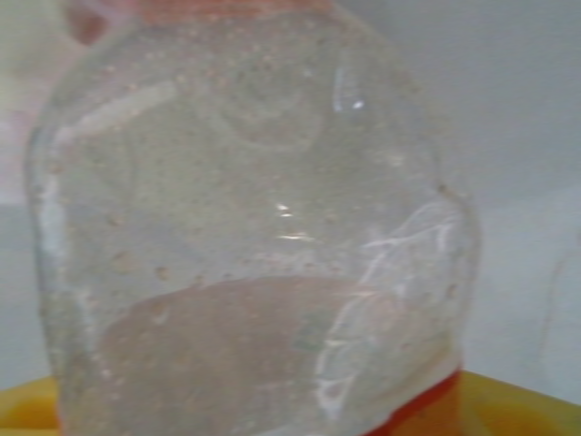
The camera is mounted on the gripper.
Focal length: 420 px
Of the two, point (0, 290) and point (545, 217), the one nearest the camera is point (545, 217).
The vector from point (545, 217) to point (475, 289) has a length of 68 mm.
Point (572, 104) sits 305 mm from the camera.
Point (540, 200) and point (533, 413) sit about 272 mm from each other.
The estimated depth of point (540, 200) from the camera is 300 mm.
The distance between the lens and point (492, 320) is 296 mm.
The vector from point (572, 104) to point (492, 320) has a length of 162 mm.
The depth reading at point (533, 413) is 68 mm.
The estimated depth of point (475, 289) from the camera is 304 mm.
